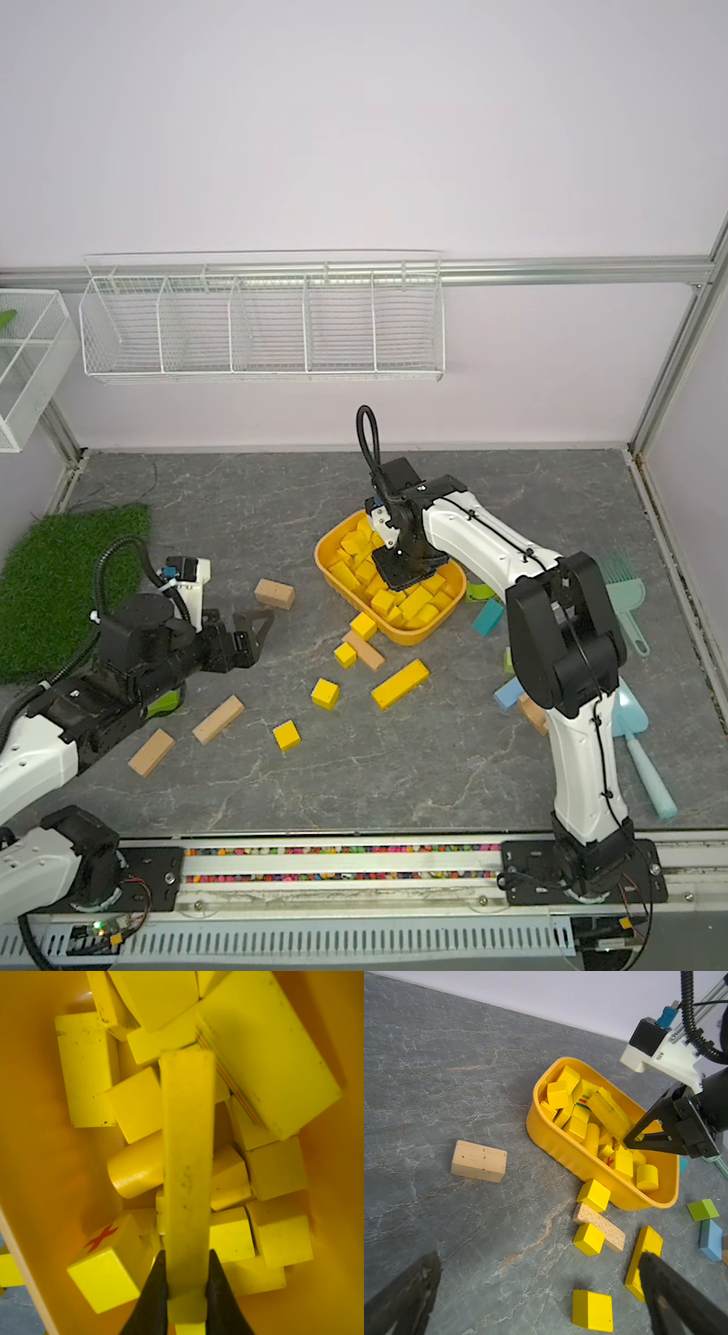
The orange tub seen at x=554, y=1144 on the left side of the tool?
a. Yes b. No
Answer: b. No
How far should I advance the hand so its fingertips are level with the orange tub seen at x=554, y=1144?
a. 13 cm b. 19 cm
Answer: b. 19 cm
